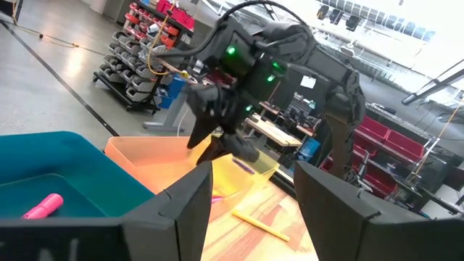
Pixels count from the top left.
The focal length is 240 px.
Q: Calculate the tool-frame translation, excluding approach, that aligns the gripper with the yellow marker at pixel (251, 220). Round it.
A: 1 inch right / 11 inches down.
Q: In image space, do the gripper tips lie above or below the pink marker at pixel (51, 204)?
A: The gripper tips appear above the pink marker at pixel (51, 204) in the picture.
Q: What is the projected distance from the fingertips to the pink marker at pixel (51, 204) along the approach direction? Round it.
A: 5 inches.
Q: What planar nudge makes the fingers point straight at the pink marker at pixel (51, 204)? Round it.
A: 9 inches left / 4 inches down.
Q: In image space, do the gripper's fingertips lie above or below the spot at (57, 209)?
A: In the photo, the gripper's fingertips are above the spot at (57, 209).
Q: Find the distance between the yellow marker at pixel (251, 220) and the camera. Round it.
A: 19 inches.
